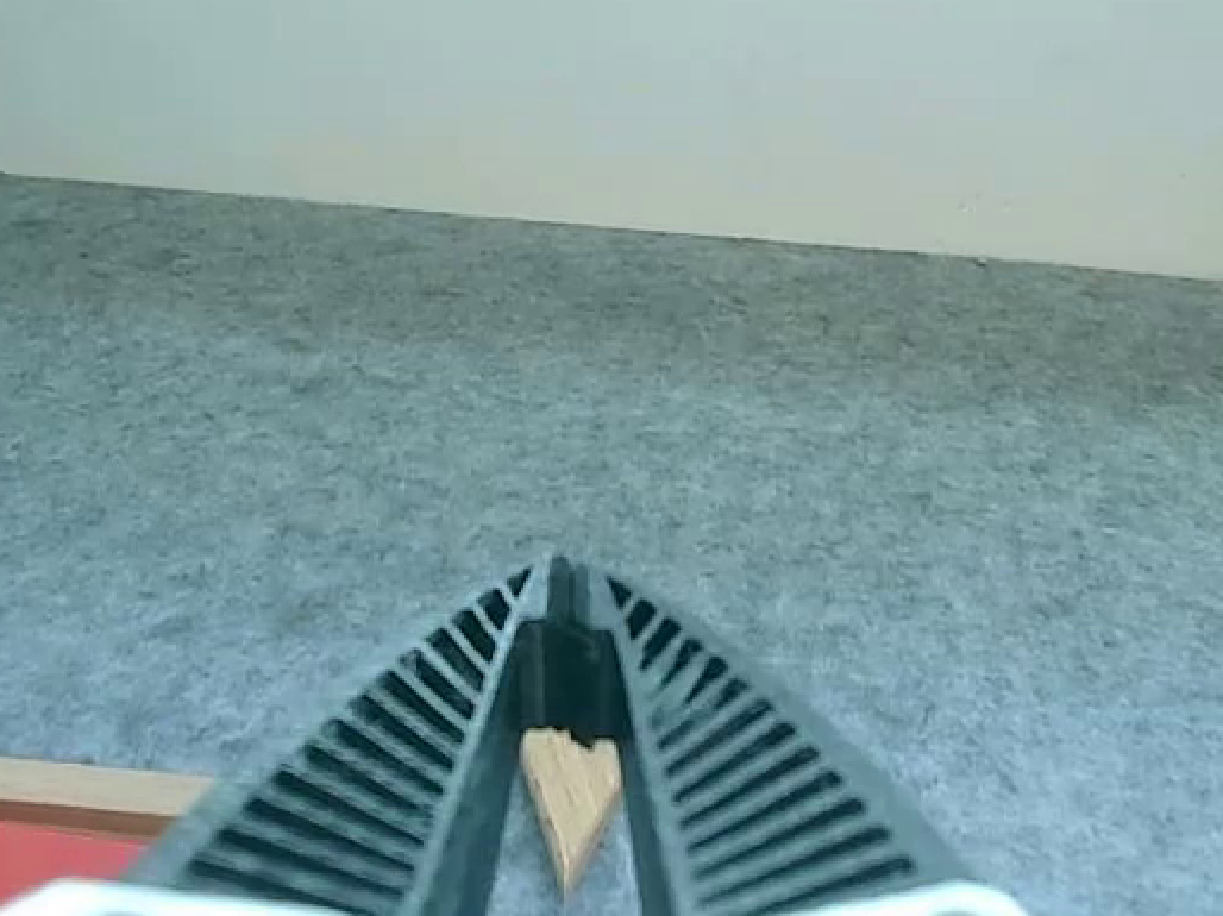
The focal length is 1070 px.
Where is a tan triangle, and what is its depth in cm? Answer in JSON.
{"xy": [574, 781], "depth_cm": 22.4}
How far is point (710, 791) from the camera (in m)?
0.09
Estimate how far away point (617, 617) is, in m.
0.12
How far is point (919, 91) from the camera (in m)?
0.42
